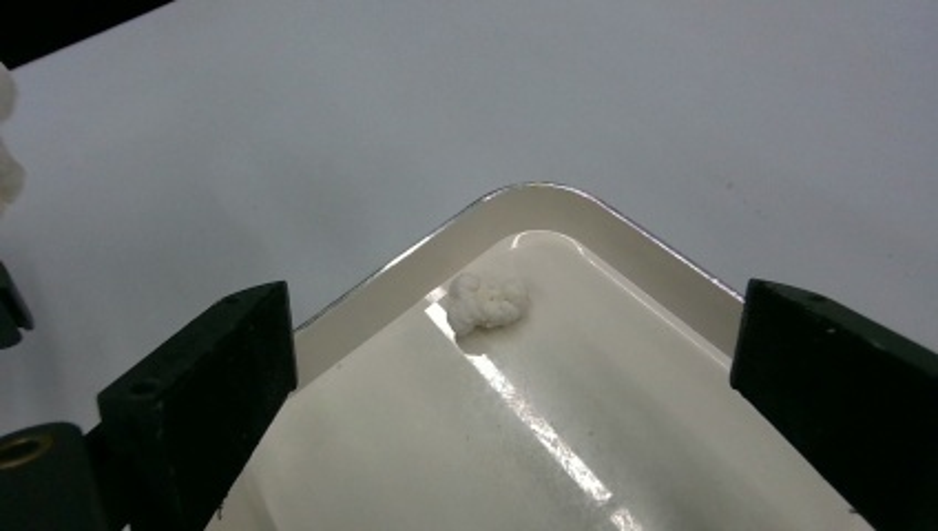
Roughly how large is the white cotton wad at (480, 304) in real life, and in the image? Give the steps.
True size ≈ 2.5 cm
Endpoints: (447, 304), (527, 304)
Apparent size = 527 − 447 = 80 px
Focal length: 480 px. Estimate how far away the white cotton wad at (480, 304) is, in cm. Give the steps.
Depth = focal length × true size ÷ apparent size = 480 × 2.5 ÷ 80 = 15.0 cm
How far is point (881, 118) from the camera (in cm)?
18.4
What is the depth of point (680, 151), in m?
0.191
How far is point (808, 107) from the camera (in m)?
0.193
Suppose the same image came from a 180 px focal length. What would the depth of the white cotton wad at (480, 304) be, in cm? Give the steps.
Depth = focal length × true size ÷ apparent size = 180 × 2.5 ÷ 80 = 5.6 cm
